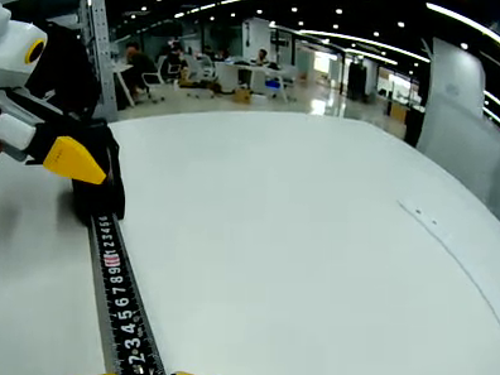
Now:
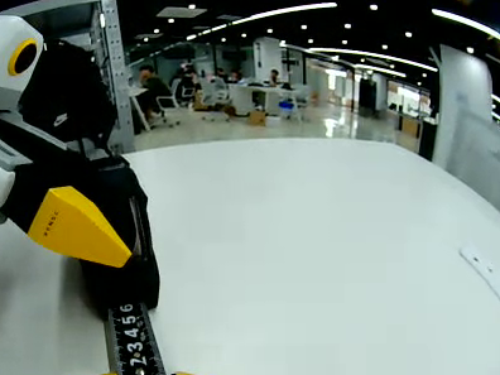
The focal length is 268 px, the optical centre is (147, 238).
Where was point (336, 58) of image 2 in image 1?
[326, 41]
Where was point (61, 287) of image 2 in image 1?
[55, 213]
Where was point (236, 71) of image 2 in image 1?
[224, 49]
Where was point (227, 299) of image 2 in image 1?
[176, 215]
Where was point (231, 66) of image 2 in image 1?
[218, 44]
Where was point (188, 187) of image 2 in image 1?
[158, 147]
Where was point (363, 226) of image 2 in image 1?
[301, 176]
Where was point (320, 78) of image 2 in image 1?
[309, 60]
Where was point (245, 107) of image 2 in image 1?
[231, 85]
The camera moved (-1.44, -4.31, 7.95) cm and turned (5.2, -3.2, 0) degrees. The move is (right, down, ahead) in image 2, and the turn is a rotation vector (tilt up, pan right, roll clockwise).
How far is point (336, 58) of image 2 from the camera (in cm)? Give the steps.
Match in image 1: (326, 41)
Lens distortion: too large to triangulate
Depth by eye ~ 384.1 cm
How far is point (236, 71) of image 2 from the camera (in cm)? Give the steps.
Match in image 1: (224, 49)
Lens distortion: too large to triangulate
Depth by eye ~ 496.6 cm
